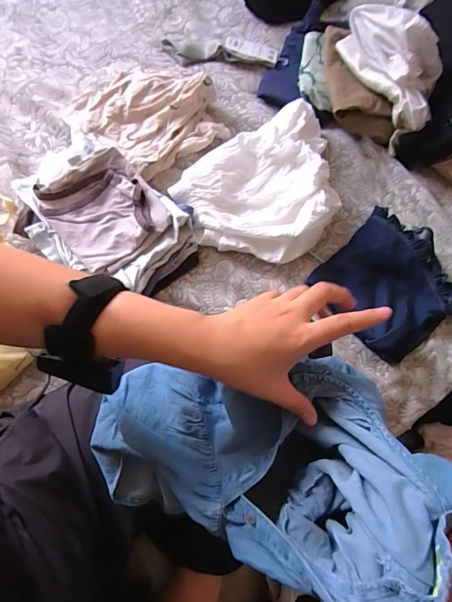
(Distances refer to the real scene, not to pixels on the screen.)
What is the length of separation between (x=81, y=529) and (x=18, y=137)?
26.93 inches

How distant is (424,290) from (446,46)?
1.407ft

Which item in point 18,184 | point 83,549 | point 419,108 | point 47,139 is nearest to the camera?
point 83,549

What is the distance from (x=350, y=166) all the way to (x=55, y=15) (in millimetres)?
722

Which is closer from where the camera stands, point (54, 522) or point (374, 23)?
point (54, 522)

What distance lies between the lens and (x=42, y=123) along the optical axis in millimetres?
734

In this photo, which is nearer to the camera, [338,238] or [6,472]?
[6,472]

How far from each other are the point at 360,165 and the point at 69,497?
0.69 meters

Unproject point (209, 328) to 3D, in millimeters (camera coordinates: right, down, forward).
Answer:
(-12, 23, 301)

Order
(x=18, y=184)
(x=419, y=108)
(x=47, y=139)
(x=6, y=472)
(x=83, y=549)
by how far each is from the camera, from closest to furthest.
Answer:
(x=83, y=549), (x=6, y=472), (x=419, y=108), (x=18, y=184), (x=47, y=139)

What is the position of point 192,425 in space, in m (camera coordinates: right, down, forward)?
(-0.032, 0.122, 0.363)

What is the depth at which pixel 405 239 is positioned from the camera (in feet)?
1.96

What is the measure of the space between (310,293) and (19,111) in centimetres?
71.4

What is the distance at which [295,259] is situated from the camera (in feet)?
2.00

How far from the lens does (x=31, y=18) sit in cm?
85.0

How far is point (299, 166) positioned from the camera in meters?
0.63

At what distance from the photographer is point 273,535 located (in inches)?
10.90

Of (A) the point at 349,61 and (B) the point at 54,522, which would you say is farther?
(A) the point at 349,61

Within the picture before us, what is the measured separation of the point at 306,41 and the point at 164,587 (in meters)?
0.96

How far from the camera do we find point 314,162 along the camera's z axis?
2.007 ft

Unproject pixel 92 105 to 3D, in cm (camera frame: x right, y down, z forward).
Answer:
(-23.5, -34.7, 69.7)

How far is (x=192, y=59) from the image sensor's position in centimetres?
79.6

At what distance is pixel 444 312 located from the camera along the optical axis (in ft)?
1.84
